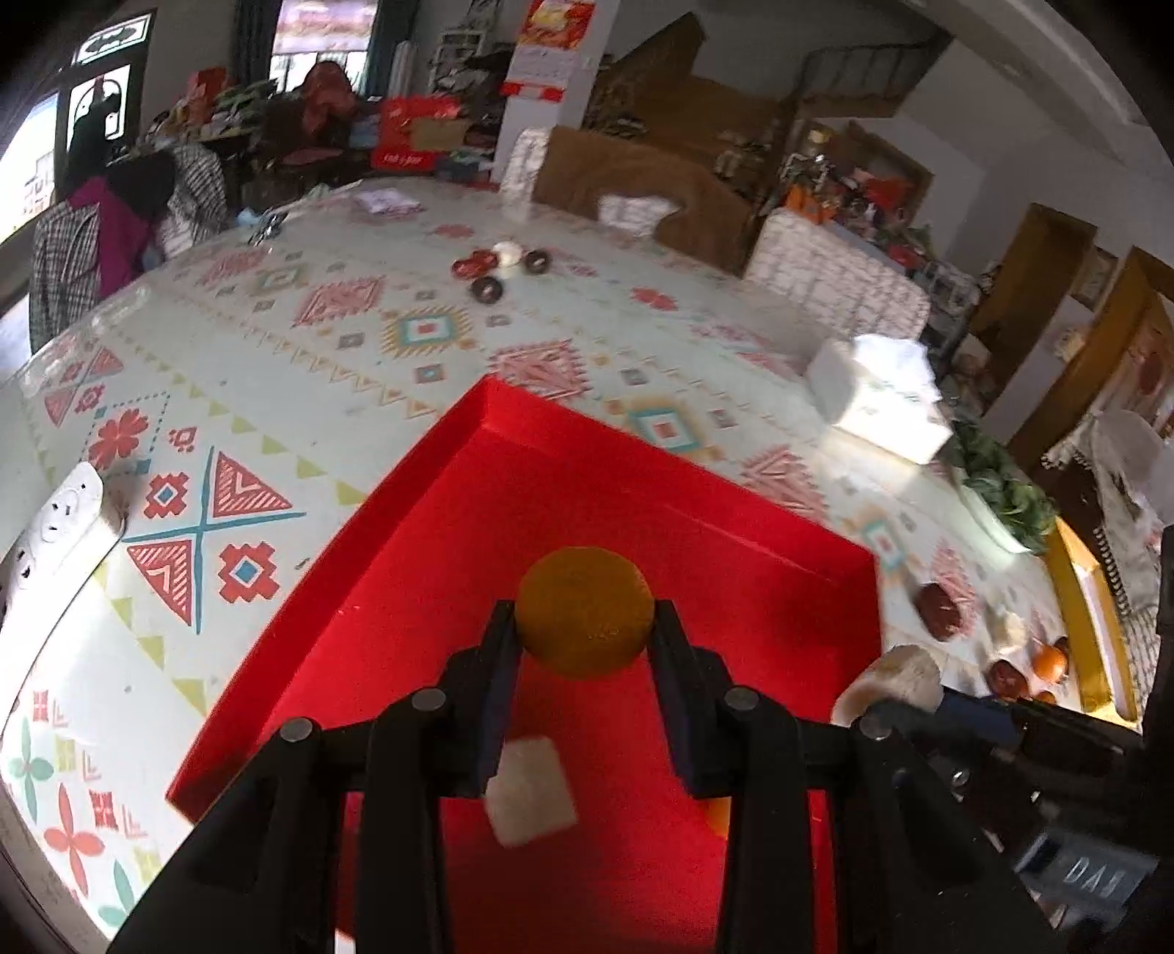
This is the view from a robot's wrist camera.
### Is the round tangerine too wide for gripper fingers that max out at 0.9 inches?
Yes

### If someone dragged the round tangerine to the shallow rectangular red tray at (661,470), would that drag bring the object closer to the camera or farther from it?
farther

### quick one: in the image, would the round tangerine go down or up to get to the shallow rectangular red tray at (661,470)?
up

